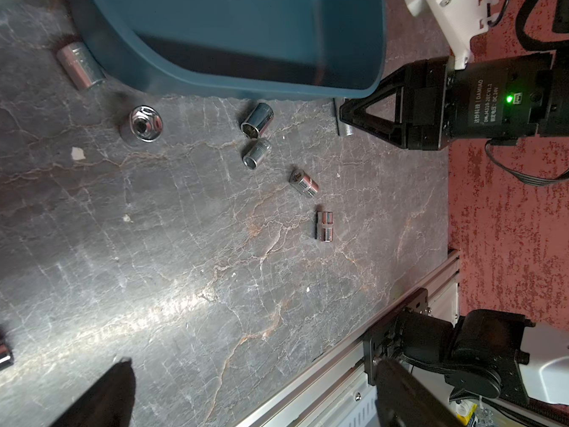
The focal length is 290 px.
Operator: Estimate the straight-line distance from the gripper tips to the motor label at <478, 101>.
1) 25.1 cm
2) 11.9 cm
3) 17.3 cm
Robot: 1
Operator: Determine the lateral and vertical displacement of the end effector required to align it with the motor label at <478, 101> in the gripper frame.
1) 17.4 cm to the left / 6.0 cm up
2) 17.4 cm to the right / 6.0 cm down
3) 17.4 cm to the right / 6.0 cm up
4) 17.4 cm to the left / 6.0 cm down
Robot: 3
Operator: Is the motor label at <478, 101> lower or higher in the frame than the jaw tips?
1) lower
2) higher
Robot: 2
